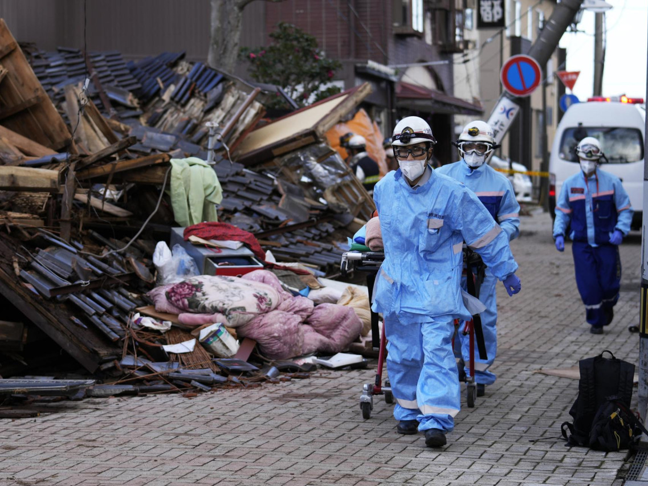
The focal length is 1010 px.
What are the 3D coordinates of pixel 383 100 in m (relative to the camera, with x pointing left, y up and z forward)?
(-1.56, 3.72, 26.35)

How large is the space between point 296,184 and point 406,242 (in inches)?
295

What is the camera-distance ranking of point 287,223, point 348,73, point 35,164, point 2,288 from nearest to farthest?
point 2,288 < point 35,164 < point 287,223 < point 348,73

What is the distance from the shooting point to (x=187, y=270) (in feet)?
30.5

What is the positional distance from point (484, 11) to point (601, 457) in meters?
27.2

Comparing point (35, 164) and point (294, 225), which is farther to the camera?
point (294, 225)

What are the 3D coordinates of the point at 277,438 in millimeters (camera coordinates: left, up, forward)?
(277, -1160, 5965)

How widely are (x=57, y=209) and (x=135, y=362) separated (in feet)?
7.12

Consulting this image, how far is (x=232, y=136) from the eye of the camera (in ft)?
45.1

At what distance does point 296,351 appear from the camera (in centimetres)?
834

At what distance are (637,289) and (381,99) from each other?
1357cm

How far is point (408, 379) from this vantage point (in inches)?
241

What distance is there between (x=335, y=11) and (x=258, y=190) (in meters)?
13.1

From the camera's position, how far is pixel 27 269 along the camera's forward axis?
7715 mm

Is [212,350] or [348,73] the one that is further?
[348,73]

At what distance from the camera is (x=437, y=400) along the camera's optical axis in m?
5.78

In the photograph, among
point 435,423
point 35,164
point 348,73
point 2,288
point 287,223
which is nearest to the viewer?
point 435,423

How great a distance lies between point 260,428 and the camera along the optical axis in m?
6.24

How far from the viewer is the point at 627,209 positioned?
1006 centimetres

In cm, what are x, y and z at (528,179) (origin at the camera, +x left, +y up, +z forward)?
(-688, 213, 3410)

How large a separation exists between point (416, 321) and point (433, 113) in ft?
87.9

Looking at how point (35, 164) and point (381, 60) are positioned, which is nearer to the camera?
point (35, 164)

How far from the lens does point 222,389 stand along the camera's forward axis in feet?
24.6
